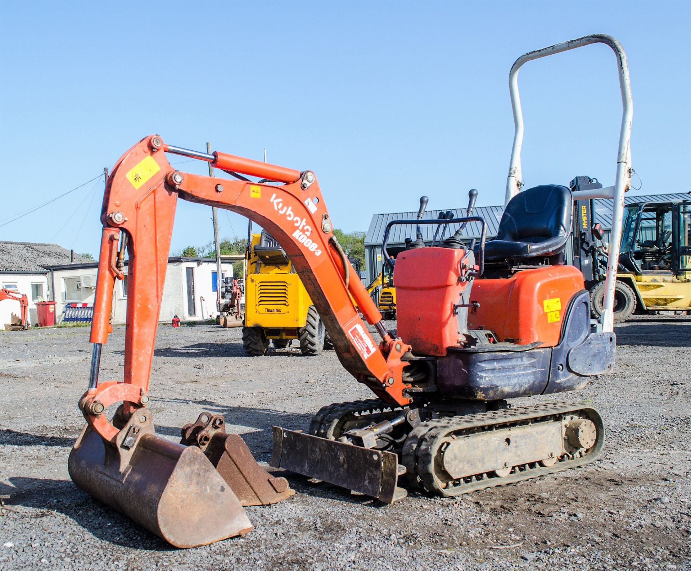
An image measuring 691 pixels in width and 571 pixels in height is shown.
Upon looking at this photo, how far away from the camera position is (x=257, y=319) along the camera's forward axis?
44.7 feet

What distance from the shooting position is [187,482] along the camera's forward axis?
12.5 ft

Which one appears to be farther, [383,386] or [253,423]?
[253,423]

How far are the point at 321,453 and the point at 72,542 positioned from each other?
1.66m

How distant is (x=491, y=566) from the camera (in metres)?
3.44

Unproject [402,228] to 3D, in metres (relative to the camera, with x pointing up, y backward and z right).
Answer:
(2.80, -33.56, 2.79)

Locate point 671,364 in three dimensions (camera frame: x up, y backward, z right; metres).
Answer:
(-1.24, -10.69, 5.10)

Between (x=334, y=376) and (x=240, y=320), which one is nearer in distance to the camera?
(x=334, y=376)

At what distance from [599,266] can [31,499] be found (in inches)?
589

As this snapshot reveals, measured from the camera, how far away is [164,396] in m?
8.97

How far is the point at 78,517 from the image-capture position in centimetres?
423

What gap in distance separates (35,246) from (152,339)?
4606 centimetres

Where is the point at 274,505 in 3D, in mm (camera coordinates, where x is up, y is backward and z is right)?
(-1421, -4414, -457)

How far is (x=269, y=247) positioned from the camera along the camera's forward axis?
13844mm

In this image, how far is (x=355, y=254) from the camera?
79.4 m

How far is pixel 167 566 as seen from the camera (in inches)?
138

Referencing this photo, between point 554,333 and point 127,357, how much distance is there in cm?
330

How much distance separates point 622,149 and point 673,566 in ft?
12.9

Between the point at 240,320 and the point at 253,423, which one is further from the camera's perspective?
the point at 240,320

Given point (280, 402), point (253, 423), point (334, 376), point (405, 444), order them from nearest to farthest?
point (405, 444)
point (253, 423)
point (280, 402)
point (334, 376)

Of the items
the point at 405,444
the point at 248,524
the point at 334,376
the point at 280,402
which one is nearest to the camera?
the point at 248,524

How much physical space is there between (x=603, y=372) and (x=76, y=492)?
4247 mm

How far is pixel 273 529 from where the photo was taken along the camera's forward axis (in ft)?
13.0
